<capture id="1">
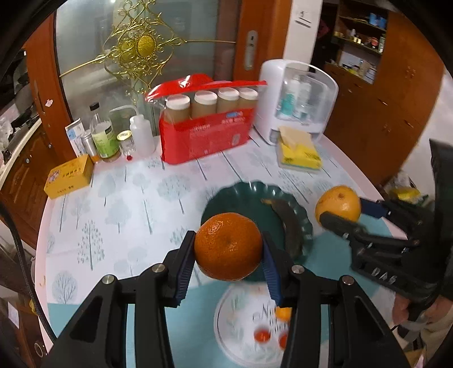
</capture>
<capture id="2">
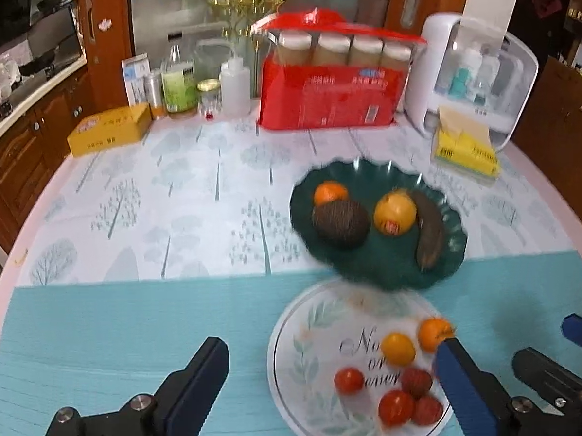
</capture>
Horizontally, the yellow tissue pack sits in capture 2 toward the right.
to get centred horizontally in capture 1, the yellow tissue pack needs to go left.
